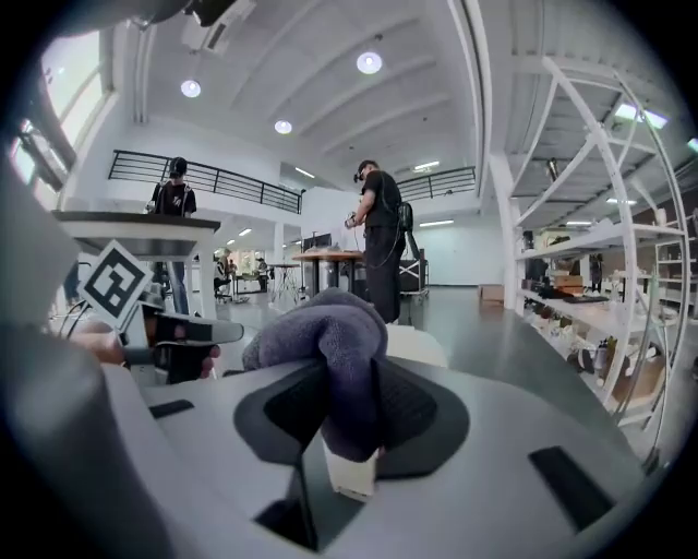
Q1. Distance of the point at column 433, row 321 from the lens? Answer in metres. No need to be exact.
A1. approx. 1.68 metres

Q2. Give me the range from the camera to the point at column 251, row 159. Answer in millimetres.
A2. approx. 4391 millimetres

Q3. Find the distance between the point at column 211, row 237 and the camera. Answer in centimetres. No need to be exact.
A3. approx. 54 centimetres

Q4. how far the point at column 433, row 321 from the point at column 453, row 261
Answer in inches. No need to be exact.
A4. approx. 170 inches

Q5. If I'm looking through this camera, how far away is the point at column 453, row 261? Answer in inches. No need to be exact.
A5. approx. 198 inches

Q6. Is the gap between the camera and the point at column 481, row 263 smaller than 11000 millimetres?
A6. yes

